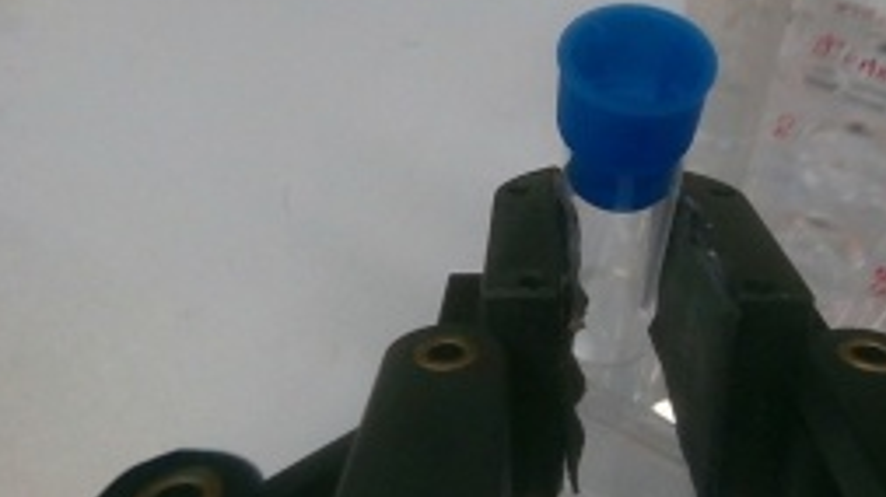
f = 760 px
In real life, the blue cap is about 19 mm long.
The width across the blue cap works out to 12 mm.
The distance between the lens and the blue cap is 68 mm.
